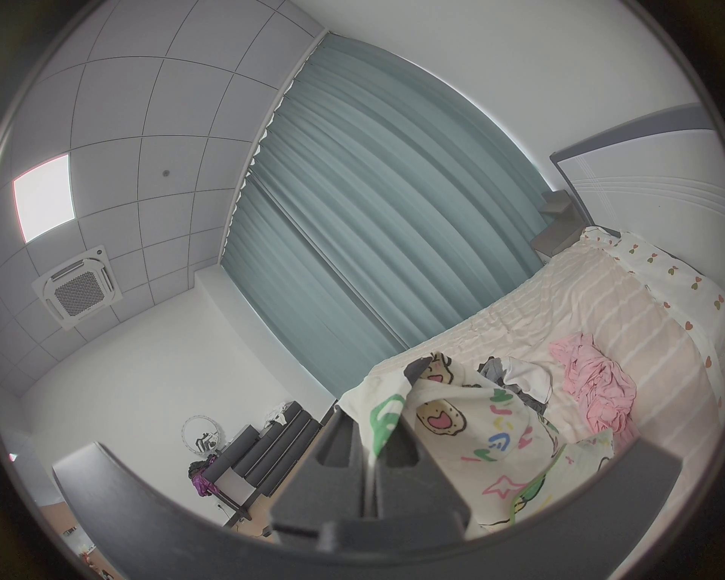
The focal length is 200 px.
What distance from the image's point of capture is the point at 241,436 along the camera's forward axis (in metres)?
1.71

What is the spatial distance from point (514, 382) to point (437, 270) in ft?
3.46

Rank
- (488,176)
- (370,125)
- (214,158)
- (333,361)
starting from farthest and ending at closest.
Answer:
(333,361)
(214,158)
(370,125)
(488,176)

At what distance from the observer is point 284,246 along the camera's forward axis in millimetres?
1983

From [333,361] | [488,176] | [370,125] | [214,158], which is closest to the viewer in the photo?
[488,176]

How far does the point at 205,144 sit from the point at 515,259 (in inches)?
107.70

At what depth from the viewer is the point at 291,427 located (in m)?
2.13

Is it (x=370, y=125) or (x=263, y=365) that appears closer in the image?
(x=370, y=125)

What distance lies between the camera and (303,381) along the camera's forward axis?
8.549 ft

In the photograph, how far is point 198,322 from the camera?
2333 millimetres

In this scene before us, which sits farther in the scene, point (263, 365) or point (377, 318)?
point (263, 365)

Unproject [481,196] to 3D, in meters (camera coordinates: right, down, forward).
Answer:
(0.815, -0.638, 1.122)

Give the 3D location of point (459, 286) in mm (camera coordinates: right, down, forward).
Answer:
(742, -27, 1387)

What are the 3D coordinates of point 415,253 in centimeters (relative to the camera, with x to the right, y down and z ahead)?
(40.8, -27.4, 144.4)

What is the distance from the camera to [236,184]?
190.5 centimetres

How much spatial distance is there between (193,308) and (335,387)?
246.5 centimetres

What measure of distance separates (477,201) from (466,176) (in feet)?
0.62

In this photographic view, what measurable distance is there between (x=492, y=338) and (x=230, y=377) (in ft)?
9.70

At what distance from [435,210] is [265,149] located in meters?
1.81

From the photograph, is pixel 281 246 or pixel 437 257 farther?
pixel 281 246

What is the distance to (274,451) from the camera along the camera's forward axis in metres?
1.80

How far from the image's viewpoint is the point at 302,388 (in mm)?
2545

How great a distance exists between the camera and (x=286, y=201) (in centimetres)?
176.5
